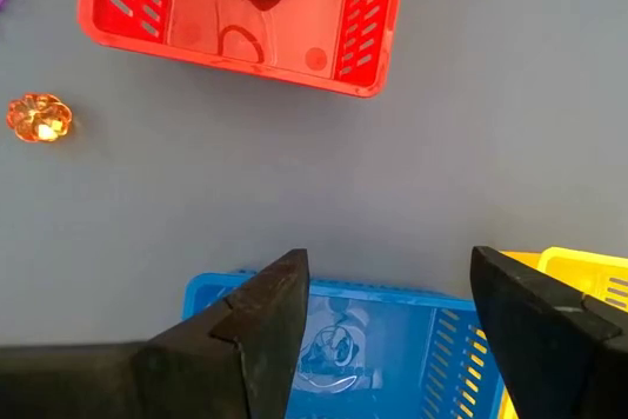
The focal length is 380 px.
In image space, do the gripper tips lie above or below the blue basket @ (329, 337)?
above
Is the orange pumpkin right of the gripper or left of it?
left
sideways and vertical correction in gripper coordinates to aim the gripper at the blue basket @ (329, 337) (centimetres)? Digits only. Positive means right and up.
(-2.4, -9.4)
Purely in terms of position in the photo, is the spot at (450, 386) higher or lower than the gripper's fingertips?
lower
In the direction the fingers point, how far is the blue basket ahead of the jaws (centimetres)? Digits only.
8.5
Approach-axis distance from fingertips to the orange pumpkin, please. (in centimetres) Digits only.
7.6
